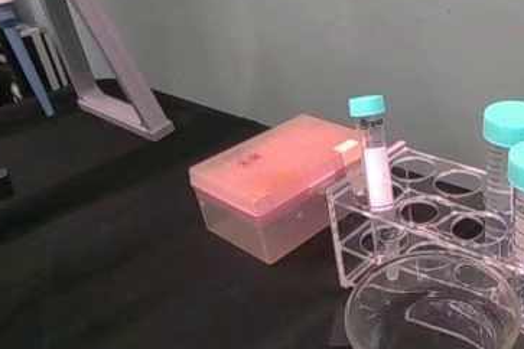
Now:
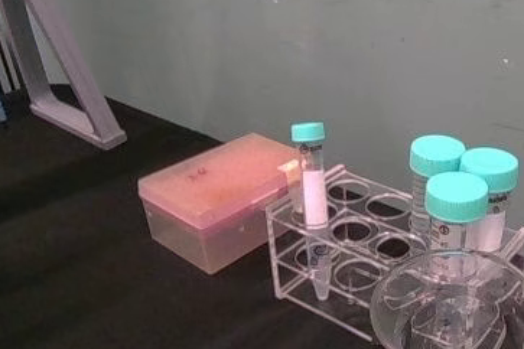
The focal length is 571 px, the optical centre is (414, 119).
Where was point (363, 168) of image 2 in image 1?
[413, 148]
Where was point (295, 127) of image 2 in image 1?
[352, 101]
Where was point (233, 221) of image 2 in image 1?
[290, 207]
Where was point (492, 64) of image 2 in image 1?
out of view
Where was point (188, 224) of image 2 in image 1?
[243, 212]
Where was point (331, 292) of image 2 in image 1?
[400, 278]
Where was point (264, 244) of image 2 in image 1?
[326, 229]
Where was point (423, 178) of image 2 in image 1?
[501, 148]
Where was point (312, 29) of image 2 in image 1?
[353, 7]
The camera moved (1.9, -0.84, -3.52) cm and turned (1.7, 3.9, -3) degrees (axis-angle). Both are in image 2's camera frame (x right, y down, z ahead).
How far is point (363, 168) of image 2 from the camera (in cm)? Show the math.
Same point in image 1: (413, 148)
Lens distortion: small
Without the rotation = (413, 148) rotated by (-1.7, -3.9, 3) degrees = (372, 164)
Shift in x = 372 - 363 = 9 px, too small to triangulate
Depth ~ 94.0 cm
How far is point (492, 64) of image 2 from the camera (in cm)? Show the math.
Same point in image 1: out of view, so can't triangulate
Depth ~ 73.4 cm
